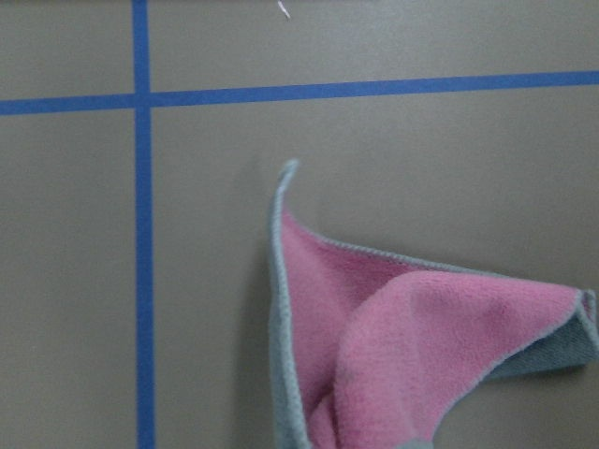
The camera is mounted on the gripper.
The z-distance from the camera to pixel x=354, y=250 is 26.1 centimetres.
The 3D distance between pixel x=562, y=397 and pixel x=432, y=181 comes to 14.7 centimetres.
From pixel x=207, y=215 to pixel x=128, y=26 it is 13.8 centimetres.
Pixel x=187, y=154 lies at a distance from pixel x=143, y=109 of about 4.1 centimetres.
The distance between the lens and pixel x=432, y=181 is 27.2 centimetres.
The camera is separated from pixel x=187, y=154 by 27.0 centimetres.
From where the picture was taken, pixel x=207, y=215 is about 26.3 centimetres away.
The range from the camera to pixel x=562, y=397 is 25.1 centimetres.
